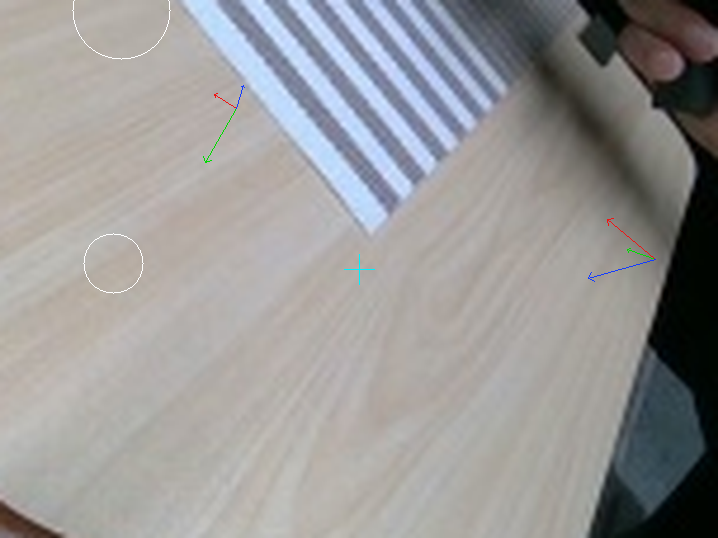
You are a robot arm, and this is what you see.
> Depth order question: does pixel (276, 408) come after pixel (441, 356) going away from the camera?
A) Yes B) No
B
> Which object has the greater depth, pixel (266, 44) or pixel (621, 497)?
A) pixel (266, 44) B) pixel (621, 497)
B
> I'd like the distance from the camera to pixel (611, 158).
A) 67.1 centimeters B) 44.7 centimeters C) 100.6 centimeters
B
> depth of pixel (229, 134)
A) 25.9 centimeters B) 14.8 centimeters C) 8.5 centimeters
A
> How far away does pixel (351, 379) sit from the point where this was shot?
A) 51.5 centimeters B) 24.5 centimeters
B
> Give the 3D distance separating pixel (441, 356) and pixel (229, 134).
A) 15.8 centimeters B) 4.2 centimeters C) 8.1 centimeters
C
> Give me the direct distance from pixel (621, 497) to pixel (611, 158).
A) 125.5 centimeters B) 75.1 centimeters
A
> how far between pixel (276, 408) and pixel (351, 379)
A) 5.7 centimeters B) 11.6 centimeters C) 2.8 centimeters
C
